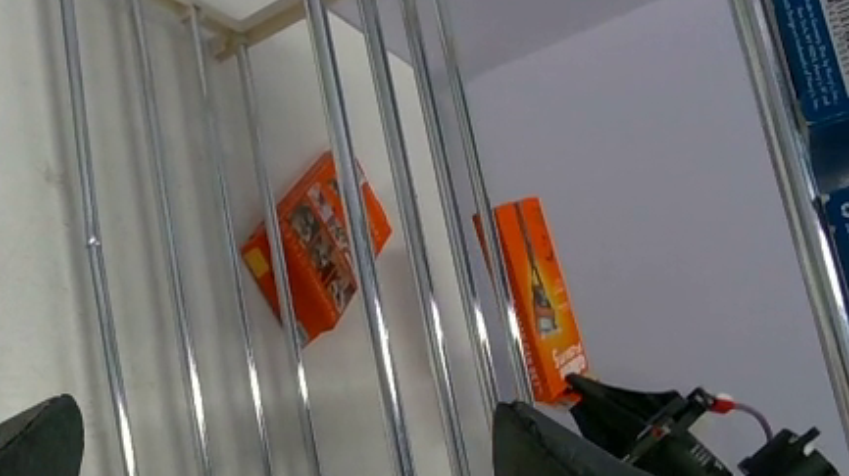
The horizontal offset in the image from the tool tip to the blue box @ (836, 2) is 166 mm right.
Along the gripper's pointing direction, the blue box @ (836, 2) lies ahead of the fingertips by 151 mm.
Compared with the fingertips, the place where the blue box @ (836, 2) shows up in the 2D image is higher.
